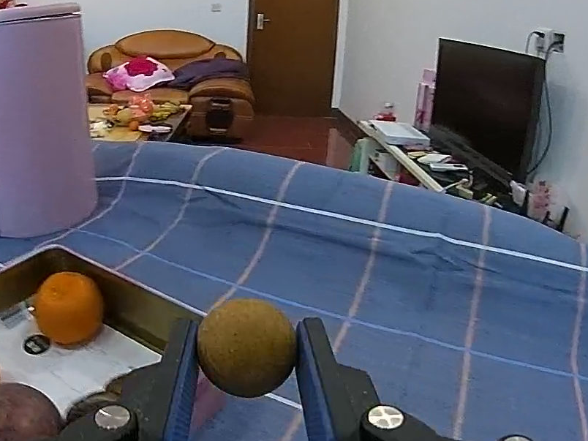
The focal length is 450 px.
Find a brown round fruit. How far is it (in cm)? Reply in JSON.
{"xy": [247, 347], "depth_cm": 10.4}
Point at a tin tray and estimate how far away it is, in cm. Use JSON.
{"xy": [121, 286], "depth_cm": 26.3}
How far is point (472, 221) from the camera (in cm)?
32.9
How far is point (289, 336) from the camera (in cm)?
11.0
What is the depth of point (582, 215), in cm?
115.9
